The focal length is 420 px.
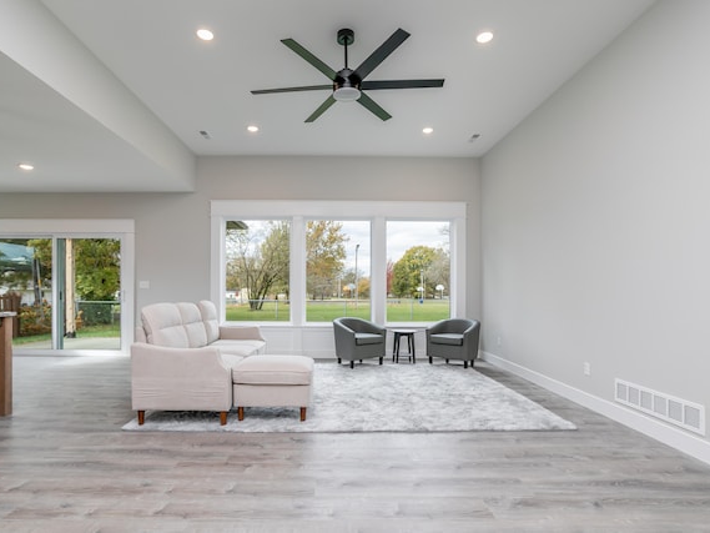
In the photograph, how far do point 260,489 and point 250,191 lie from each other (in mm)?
4945

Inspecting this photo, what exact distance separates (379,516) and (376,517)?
2 centimetres

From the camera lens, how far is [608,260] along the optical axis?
3675 mm

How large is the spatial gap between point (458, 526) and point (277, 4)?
3460mm

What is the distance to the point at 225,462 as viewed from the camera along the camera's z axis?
2.67 m

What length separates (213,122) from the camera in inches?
203

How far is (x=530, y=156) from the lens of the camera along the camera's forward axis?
5071 mm

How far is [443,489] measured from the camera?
235 cm

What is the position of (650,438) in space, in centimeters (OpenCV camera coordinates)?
(217, 127, 314)

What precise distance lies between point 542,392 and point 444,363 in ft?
5.57

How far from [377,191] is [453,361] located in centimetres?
283

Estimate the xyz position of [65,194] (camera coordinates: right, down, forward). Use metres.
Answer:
(-4.60, -1.15, 6.50)

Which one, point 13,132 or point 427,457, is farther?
point 13,132

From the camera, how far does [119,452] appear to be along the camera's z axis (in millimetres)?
2790

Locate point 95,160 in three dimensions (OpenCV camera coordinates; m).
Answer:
(-3.04, -1.24, 4.79)

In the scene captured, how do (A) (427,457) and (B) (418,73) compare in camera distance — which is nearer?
(A) (427,457)

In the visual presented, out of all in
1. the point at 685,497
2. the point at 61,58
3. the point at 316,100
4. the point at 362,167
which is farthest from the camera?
the point at 362,167

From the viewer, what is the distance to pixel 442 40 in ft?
11.5

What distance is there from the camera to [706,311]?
9.00 feet

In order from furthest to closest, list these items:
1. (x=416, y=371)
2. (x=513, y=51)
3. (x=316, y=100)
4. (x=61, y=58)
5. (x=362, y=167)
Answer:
(x=362, y=167)
(x=416, y=371)
(x=316, y=100)
(x=513, y=51)
(x=61, y=58)

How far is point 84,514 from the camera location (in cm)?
205

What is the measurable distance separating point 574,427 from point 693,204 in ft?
6.01

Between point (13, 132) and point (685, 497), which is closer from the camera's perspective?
point (685, 497)
